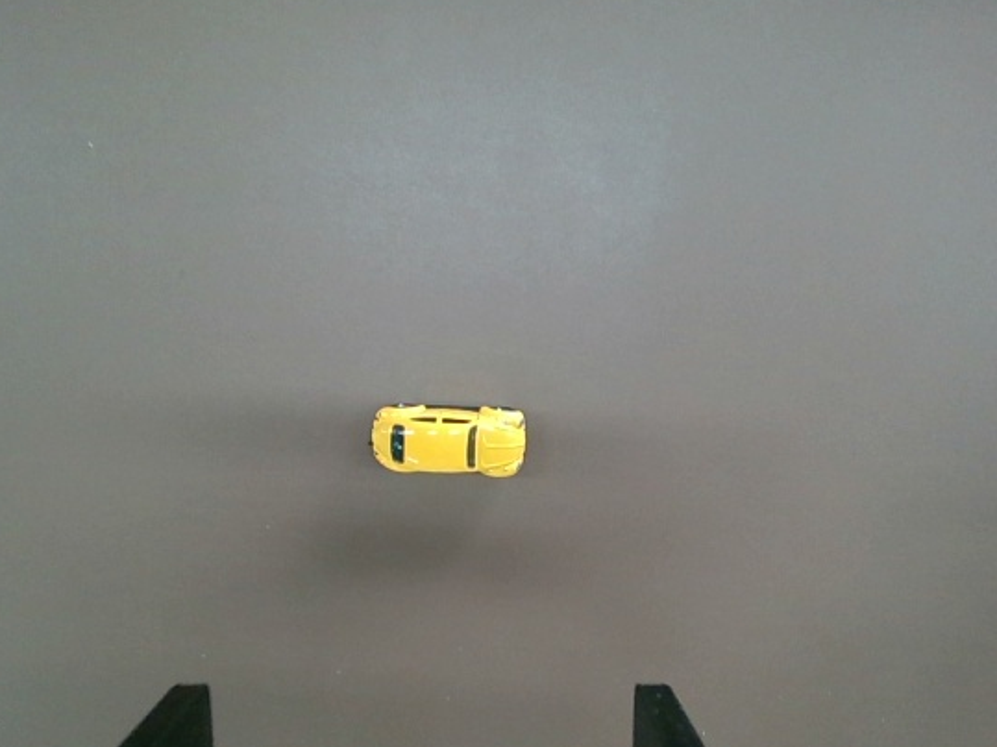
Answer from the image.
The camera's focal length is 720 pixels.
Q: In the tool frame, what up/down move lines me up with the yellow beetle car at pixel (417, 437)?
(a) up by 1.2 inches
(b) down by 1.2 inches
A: (a) up by 1.2 inches
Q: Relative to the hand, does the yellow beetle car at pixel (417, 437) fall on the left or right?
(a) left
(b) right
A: (a) left
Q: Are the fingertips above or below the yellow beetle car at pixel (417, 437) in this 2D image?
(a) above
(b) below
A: (b) below
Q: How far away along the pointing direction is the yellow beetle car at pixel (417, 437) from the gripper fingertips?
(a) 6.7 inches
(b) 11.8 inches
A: (b) 11.8 inches
